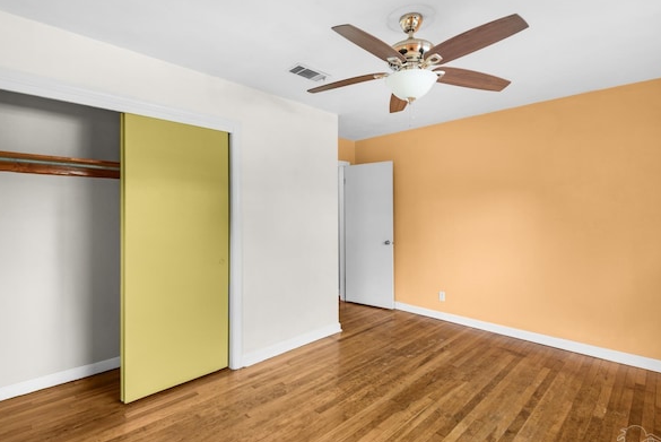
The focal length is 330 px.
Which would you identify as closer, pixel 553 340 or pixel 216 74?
pixel 216 74

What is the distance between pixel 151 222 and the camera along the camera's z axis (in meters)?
2.55

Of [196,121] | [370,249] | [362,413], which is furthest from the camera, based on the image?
[370,249]

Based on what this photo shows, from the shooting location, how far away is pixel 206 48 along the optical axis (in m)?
2.43

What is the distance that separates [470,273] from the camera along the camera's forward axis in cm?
416

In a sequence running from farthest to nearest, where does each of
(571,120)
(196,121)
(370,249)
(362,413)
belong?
(370,249) > (571,120) > (196,121) > (362,413)

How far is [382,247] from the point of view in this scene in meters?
4.89

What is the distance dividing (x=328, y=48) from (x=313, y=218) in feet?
5.90

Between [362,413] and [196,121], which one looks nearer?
[362,413]

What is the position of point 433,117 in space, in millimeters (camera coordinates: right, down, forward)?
(1269, -1281, 4160)

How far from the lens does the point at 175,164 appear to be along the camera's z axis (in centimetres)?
268

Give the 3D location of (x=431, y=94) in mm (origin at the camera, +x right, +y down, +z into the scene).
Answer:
(1010, -1269, 3390)

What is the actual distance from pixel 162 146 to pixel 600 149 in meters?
4.00

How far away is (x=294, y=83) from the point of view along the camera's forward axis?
3.04 meters

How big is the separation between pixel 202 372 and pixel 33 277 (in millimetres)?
1537

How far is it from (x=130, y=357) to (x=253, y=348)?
1.04m

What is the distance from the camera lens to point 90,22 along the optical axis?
6.84ft

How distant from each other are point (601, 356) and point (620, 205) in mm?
1476

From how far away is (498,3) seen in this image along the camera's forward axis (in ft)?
6.32

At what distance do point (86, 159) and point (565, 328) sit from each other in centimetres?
481

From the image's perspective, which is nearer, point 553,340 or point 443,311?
point 553,340

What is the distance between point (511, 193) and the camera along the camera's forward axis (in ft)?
12.6

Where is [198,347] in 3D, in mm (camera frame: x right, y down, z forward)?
(-1125, 1078, 2806)
